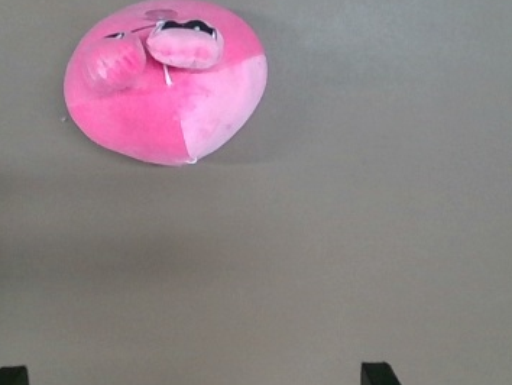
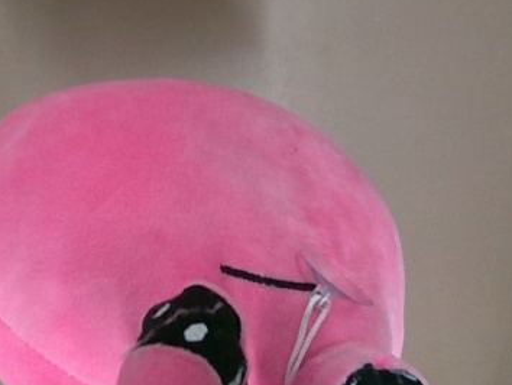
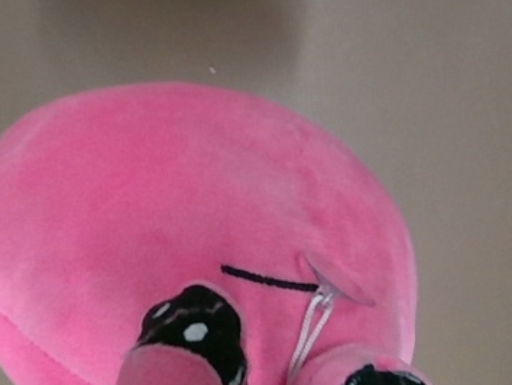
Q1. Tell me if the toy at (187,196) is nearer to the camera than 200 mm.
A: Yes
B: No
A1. B

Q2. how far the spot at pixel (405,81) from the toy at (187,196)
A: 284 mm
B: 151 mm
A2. A

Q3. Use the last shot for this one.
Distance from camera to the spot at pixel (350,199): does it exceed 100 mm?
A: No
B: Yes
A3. B

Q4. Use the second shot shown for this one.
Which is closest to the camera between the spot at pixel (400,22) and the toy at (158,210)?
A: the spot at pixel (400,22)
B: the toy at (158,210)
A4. B

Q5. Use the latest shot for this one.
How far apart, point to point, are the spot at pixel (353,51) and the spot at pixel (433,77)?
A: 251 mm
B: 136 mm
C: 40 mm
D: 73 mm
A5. D

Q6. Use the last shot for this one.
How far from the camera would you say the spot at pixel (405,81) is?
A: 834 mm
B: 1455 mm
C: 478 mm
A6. C

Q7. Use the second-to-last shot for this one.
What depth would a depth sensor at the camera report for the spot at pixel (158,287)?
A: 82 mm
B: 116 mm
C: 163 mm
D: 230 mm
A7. D

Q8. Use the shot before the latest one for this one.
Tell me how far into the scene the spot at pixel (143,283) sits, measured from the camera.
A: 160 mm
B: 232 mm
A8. B

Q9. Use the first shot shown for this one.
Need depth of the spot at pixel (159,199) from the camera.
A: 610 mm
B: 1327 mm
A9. A

